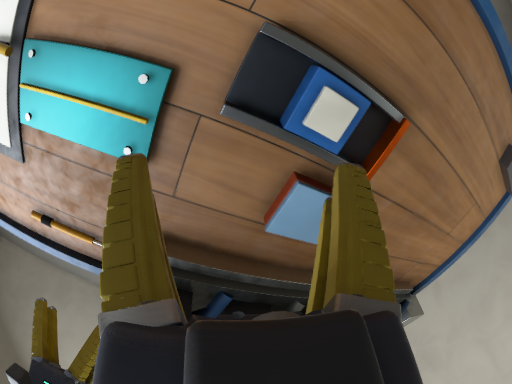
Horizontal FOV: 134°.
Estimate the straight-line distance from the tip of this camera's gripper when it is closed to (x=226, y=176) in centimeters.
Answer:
17.2

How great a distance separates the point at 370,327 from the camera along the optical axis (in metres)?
0.048

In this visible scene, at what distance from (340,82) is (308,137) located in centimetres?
7.4

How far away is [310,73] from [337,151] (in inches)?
3.97

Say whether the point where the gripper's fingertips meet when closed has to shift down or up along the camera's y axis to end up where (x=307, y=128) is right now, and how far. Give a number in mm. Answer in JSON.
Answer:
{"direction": "up", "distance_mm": 66}

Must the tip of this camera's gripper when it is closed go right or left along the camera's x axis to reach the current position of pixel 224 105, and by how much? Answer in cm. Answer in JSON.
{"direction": "left", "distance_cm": 2.5}

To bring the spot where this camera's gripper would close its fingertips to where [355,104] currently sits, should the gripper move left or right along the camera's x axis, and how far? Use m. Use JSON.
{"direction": "right", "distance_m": 0.123}

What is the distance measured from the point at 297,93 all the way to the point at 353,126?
0.255ft

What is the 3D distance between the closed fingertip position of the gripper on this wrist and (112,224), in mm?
89

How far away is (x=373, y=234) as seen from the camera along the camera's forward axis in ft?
0.275

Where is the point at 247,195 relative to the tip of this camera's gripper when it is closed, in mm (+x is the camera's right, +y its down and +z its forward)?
(-4, 11, 192)

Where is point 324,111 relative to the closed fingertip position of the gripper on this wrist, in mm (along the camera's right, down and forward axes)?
(83, -81, 72)

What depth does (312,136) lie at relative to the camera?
243 mm

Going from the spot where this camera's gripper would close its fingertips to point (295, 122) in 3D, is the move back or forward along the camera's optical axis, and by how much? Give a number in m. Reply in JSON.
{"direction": "forward", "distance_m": 0.085}

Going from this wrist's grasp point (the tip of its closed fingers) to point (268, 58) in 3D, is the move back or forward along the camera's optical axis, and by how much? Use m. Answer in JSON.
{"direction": "forward", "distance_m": 0.064}

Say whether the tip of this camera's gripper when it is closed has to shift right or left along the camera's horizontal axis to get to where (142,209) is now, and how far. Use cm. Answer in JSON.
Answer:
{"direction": "left", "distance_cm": 3.9}

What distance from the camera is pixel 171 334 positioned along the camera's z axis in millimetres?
44

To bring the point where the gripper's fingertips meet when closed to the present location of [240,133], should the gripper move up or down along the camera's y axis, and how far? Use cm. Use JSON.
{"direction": "up", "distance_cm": 6.9}

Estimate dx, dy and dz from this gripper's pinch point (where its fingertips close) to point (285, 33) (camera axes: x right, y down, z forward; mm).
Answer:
(39, -153, 33)

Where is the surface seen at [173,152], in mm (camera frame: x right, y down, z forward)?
(-113, -54, 283)
